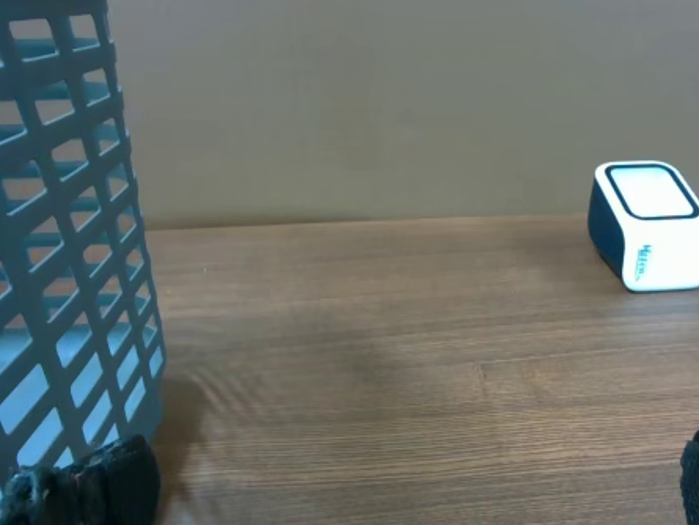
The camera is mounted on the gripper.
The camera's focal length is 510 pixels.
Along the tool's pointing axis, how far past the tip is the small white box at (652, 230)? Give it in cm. 35.3 cm
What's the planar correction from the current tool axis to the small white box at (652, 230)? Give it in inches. right by 7.9 in and down by 3.4 in
